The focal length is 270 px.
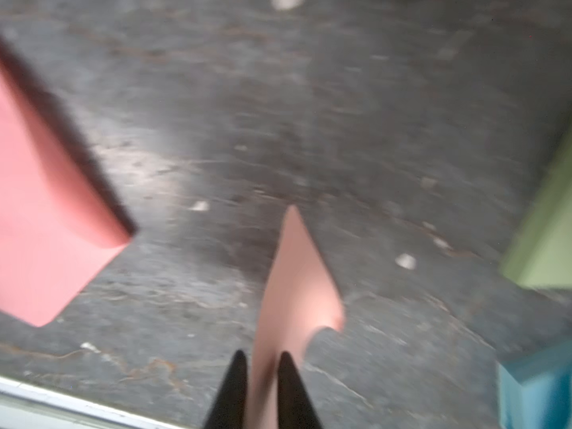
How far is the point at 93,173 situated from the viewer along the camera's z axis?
91 millimetres

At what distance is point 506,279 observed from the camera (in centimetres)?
14.6

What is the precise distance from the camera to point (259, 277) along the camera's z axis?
122mm

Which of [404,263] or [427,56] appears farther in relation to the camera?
[404,263]

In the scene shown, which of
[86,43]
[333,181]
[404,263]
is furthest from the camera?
[404,263]

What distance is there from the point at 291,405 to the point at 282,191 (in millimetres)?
66

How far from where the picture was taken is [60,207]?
0.09 m

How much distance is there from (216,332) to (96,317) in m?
0.06

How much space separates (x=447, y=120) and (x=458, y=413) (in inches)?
7.58

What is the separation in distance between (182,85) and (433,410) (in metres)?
0.23

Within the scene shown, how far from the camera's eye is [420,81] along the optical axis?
0.10 m

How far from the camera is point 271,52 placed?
8.6cm

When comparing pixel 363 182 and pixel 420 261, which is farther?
pixel 420 261

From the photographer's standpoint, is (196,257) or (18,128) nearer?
(18,128)

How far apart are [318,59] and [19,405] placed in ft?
0.70

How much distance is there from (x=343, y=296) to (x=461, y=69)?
98 millimetres

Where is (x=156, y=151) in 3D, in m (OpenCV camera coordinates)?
(-0.047, -0.021, 0.092)

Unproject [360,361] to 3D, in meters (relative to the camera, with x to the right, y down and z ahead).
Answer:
(0.041, 0.078, 0.157)

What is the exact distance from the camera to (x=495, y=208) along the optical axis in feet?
0.41

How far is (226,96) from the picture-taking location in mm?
89

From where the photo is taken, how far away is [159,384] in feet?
0.47

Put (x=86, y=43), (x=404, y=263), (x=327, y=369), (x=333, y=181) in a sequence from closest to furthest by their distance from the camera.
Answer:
(x=86, y=43)
(x=333, y=181)
(x=404, y=263)
(x=327, y=369)

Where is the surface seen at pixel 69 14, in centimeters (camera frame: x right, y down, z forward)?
(-6.3, -5.4, 7.2)
